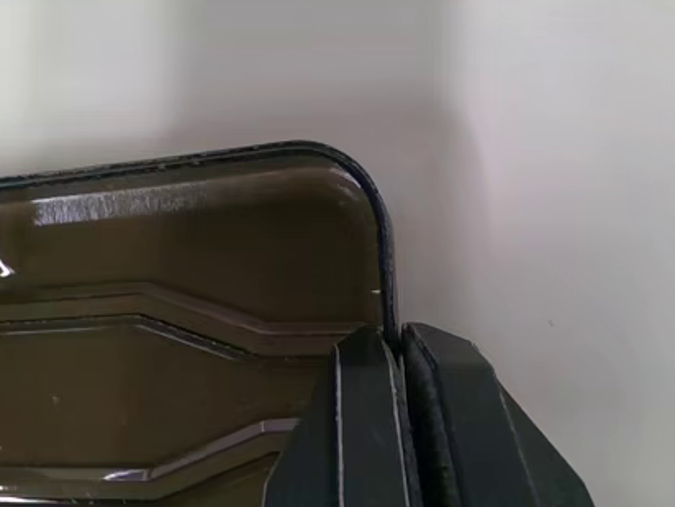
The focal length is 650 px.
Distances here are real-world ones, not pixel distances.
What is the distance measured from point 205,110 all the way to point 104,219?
0.026 metres

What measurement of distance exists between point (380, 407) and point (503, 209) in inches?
1.86

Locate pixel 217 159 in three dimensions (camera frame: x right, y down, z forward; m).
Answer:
(-0.020, -0.016, 0.110)

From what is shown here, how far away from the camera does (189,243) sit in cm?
10.6

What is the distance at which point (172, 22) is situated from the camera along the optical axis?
119mm

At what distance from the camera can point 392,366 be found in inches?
3.11

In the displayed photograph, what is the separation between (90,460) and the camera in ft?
0.351

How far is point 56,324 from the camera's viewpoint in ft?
0.364

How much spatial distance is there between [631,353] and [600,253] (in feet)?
0.052

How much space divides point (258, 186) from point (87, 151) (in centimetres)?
3.8

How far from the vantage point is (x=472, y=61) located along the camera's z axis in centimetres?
10.8

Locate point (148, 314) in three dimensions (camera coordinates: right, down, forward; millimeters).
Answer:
(-32, 10, 107)

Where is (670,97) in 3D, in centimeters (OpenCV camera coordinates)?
(5.1, -2.4, 10.3)

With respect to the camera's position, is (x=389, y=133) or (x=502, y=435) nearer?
(x=502, y=435)

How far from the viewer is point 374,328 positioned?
0.294ft

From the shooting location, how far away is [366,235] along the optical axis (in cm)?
10.2

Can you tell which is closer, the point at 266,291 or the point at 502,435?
the point at 502,435

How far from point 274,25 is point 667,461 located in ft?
0.309

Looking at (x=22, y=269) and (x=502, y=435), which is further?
(x=22, y=269)

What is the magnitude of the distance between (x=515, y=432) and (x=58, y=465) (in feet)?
0.265

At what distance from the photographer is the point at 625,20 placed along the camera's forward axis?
10.6 cm
